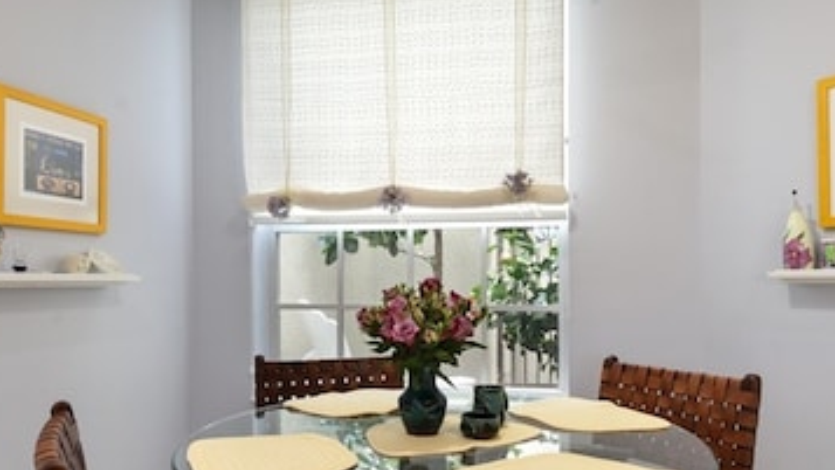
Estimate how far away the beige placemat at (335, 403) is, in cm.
196.2
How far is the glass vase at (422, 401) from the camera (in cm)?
162.6
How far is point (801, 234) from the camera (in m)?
2.205
